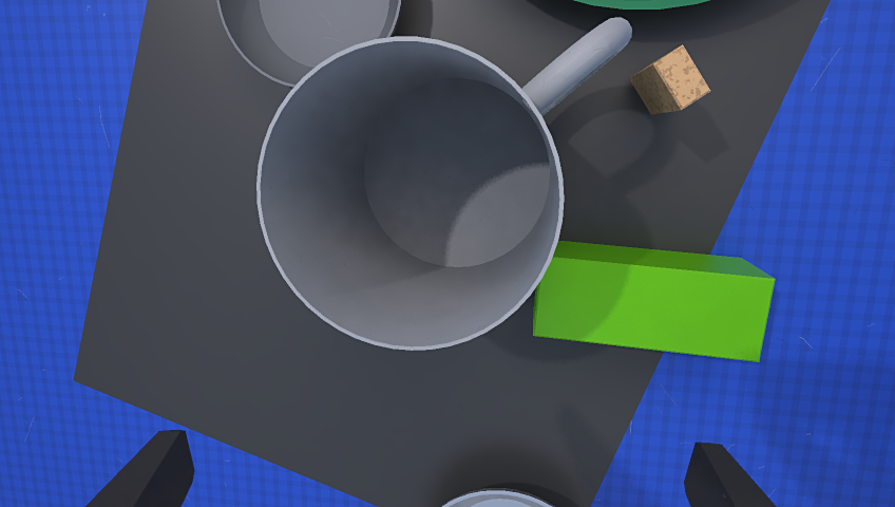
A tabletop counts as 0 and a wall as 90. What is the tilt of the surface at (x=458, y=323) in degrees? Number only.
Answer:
90
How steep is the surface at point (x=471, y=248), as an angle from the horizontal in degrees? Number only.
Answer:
0
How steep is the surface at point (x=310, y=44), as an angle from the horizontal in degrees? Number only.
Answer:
0
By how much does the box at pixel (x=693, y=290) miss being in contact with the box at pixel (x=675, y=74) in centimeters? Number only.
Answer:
6
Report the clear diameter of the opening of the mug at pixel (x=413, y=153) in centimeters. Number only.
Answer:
9
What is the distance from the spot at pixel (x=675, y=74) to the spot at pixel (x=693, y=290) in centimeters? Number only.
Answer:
9
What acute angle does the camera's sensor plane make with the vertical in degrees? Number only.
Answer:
75
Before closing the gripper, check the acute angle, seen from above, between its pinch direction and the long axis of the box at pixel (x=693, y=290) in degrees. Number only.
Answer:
3
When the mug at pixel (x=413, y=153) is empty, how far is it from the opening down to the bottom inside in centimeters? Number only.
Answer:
11
